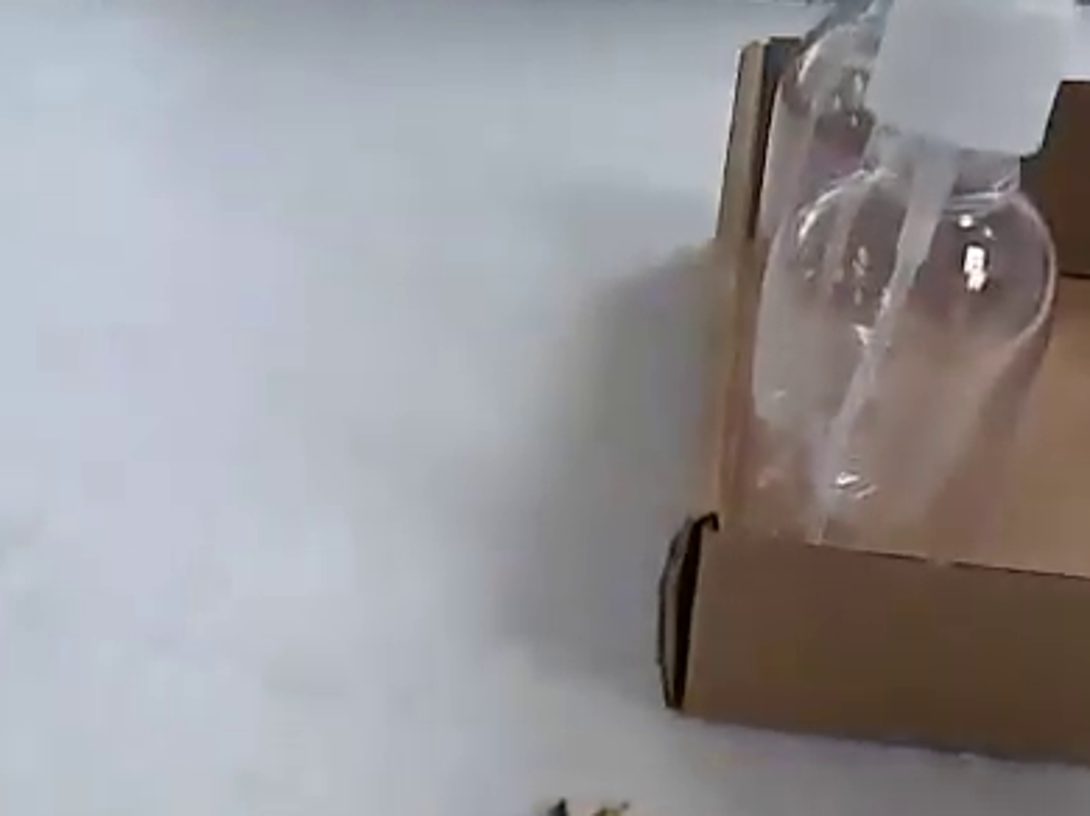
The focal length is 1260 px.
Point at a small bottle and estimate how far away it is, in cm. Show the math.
Pixel: (906, 286)
Opposite edges: (795, 214), (1051, 245)
Size in the image = sqrt((1051 - 795)^2 + (245 - 214)^2) = 258 px
Physical size: about 3.7 cm
Depth = focal length * physical size / size in the image = 1260 * 3.7 / 258 = 18.1 cm
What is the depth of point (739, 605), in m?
0.222
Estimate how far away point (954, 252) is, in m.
0.180
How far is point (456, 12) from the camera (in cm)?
43.8
